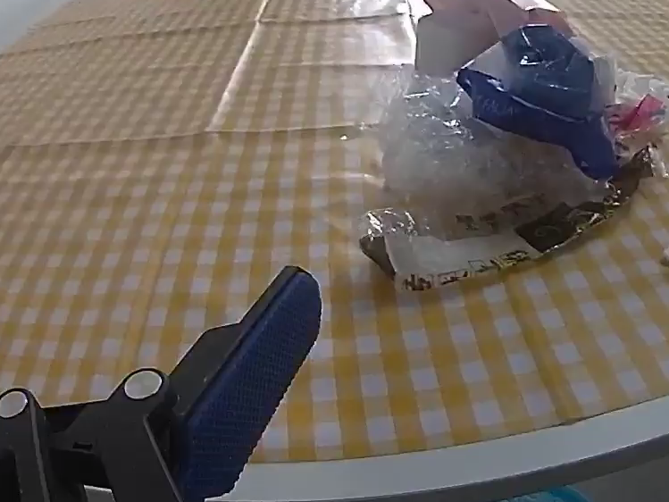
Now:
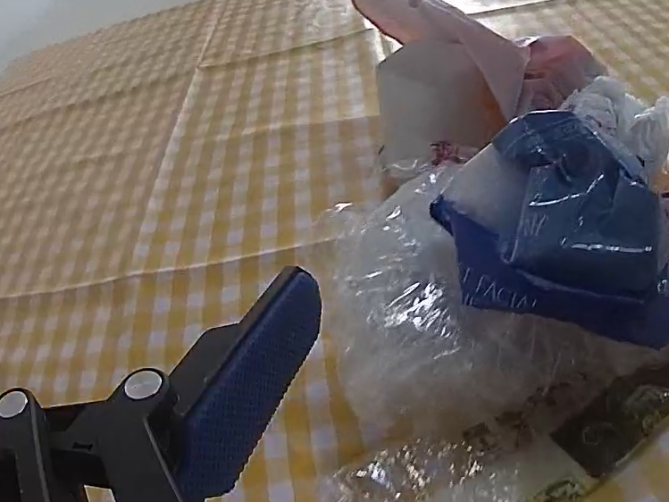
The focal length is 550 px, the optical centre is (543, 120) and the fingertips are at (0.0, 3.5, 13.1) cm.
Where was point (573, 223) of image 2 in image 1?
[543, 75]
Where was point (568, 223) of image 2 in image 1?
[541, 75]
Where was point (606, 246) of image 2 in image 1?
[561, 87]
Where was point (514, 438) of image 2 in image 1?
[488, 229]
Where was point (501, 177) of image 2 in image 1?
[504, 55]
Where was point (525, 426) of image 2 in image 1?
[496, 224]
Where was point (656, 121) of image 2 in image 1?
[606, 63]
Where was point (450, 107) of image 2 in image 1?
[470, 46]
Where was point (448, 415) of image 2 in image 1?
[450, 198]
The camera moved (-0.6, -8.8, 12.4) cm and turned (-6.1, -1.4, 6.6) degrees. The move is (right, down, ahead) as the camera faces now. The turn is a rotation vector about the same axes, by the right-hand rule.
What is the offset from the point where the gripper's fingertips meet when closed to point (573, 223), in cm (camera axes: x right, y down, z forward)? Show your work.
Same point in image 1: (543, 75)
Lens distortion: small
With the camera's turn undone = (543, 75) rotated by (6.1, 1.4, -6.6) degrees = (548, 15)
Parallax in y = 15 - 223 = -208 px
Pixels from centre = 15 - 120 = -105 px
Depth = (focal length × move down - pixels from centre × move ahead) / parallax = (550 × (-8.8) - (-105) × 12.4) / (-208) = (-4840 - (-1302)) / (-208) = -3538 / (-208) = 17.0 cm
Right of the camera = (x - centre x) × depth / focal length = (573 - 543) × 17.0 / 550 = 0.9 cm
Down from the camera = (y - centre y) × depth / focal length = (223 - 120) × 17.0 / 550 = 3.2 cm
Offset = (right, down, depth) - fingertips = (0.9, 3.2, 17.0) - (0.0, 3.5, 13.1) = (0.9, -0.3, 3.9) cm
If I closed now, would that point be between the fingertips? no
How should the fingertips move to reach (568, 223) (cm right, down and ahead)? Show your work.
Same point in image 1: (541, 75)
Lens distortion: small
With the camera's turn undone = (541, 75) rotated by (6.1, 1.4, -6.6) degrees = (546, 15)
Parallax in y = 15 - 223 = -208 px
Pixels from centre = 15 - 120 = -105 px
Depth = (focal length × move down - pixels from centre × move ahead) / parallax = (550 × (-8.8) - (-105) × 12.4) / (-208) = (-4840 - (-1302)) / (-208) = -3538 / (-208) = 17.0 cm
Right of the camera = (x - centre x) × depth / focal length = (568 - 543) × 17.0 / 550 = 0.8 cm
Down from the camera = (y - centre y) × depth / focal length = (223 - 120) × 17.0 / 550 = 3.2 cm
Offset = (right, down, depth) - fingertips = (0.8, 3.2, 17.0) - (0.0, 3.5, 13.1) = (0.8, -0.3, 3.9) cm
If I closed now, would that point be between the fingertips? no
